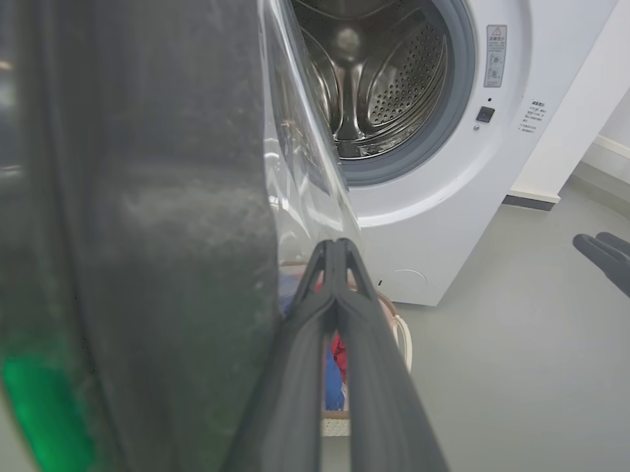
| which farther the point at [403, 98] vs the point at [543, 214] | the point at [543, 214] |
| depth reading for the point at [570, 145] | 41.7 inches |
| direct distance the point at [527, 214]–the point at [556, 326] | 22.4 inches |
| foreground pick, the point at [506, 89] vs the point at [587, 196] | the point at [506, 89] |
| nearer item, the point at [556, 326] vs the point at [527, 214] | the point at [556, 326] |
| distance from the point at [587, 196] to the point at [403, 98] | 47.8 inches |
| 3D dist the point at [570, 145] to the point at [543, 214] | 11.3 inches |
